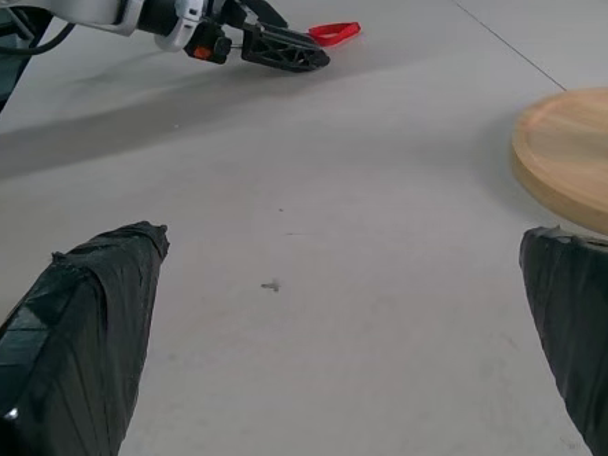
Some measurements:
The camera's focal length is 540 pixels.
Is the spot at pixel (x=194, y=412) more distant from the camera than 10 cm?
yes
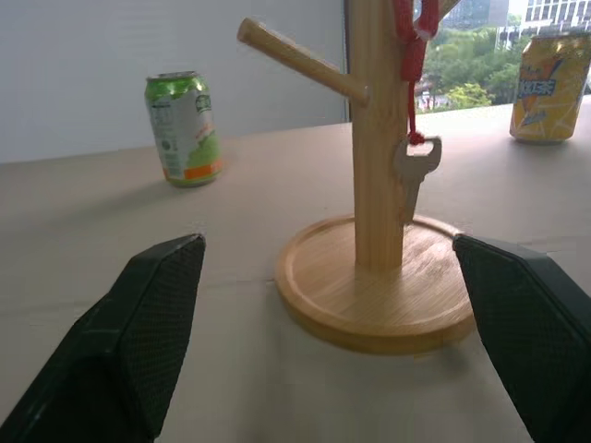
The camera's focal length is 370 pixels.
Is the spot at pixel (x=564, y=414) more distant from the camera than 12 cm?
no
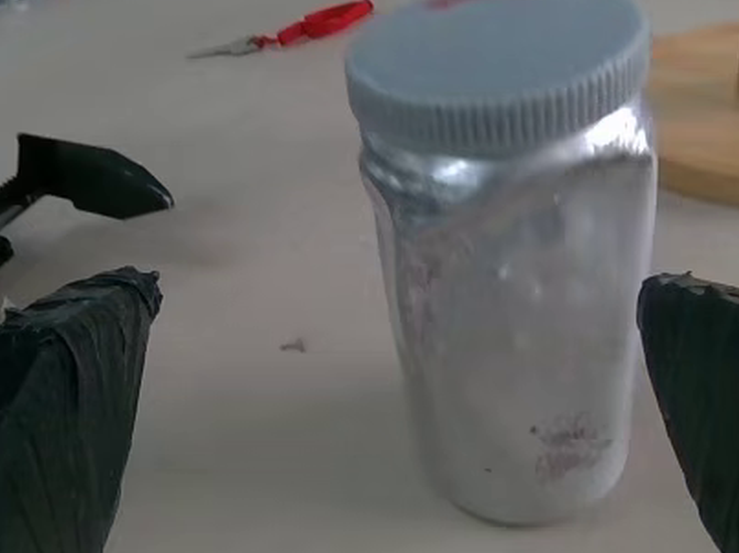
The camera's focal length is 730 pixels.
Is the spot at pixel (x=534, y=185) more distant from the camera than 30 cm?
no
